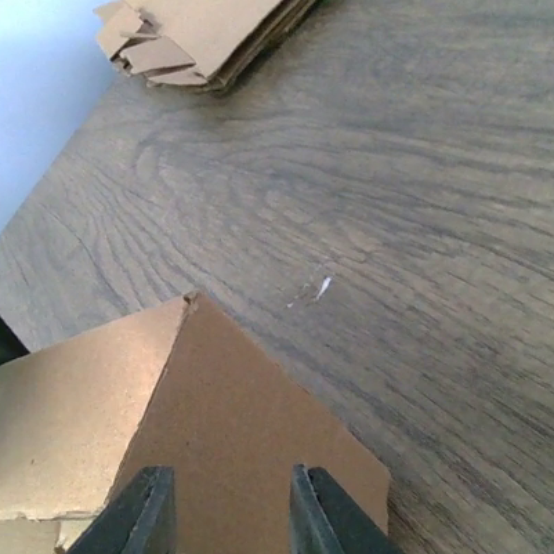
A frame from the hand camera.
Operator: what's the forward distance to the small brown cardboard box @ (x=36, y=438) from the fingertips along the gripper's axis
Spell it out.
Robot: Four centimetres
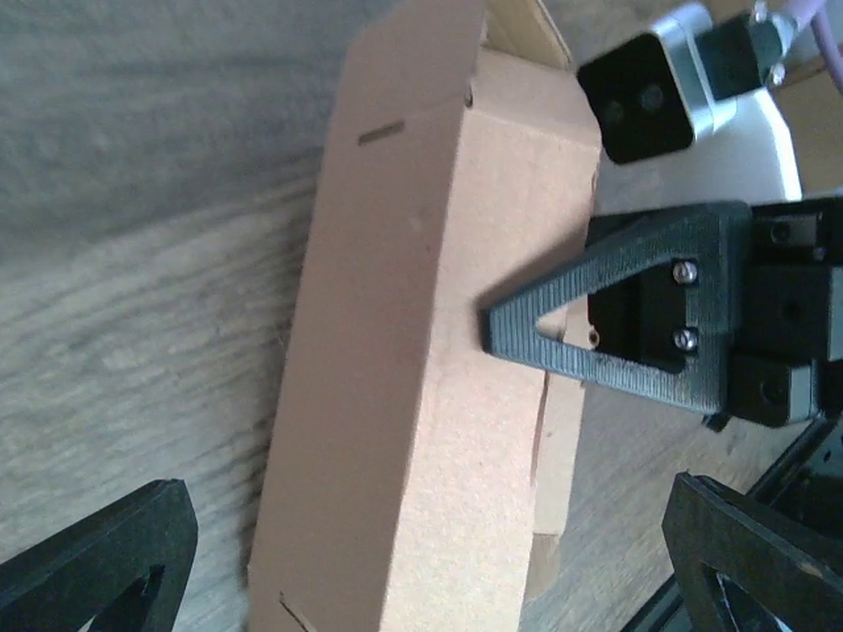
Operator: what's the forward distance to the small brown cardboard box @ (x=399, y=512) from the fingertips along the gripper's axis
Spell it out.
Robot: Four centimetres
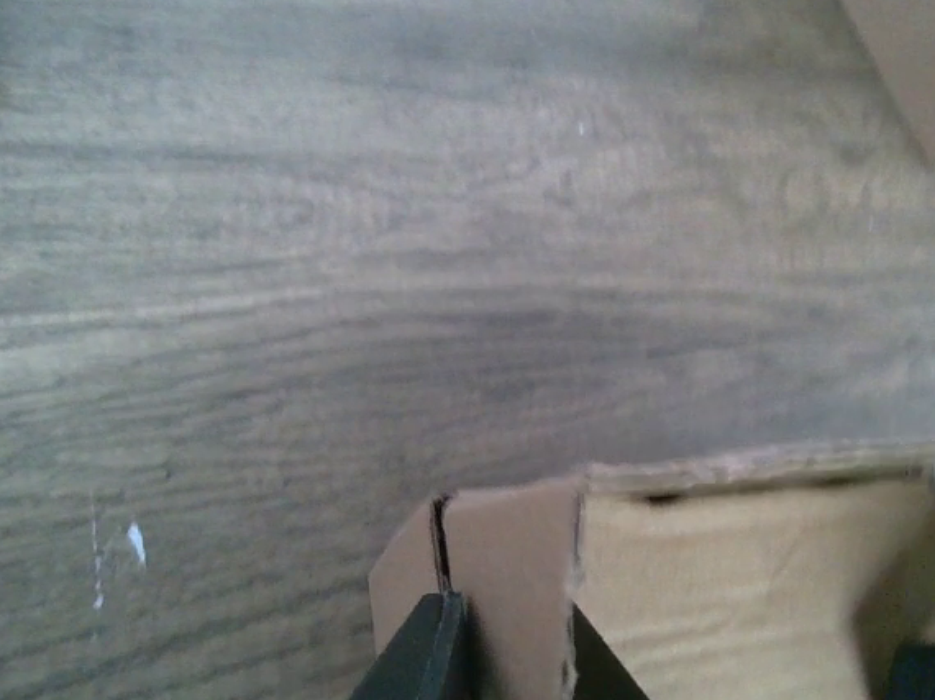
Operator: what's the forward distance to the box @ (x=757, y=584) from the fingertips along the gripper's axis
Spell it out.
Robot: Three centimetres
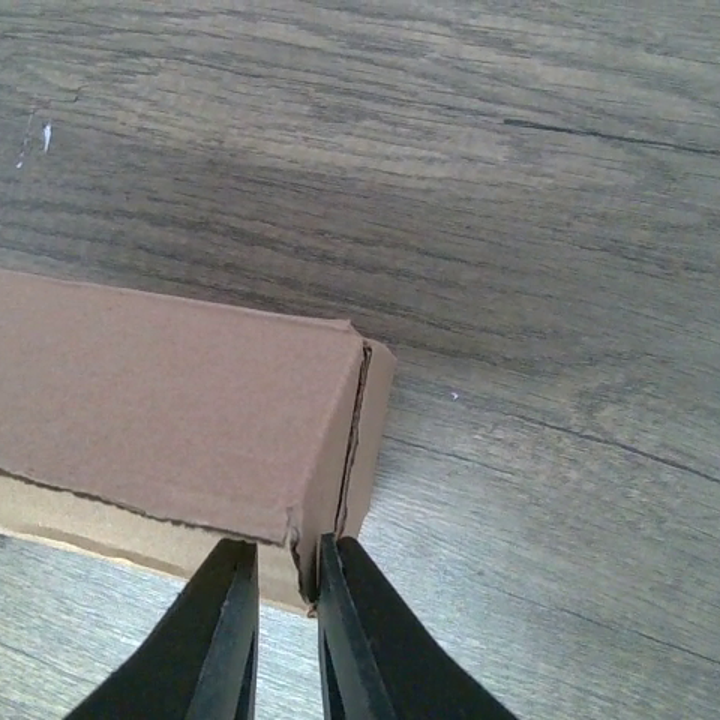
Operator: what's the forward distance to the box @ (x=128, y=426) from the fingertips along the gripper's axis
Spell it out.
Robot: One centimetre
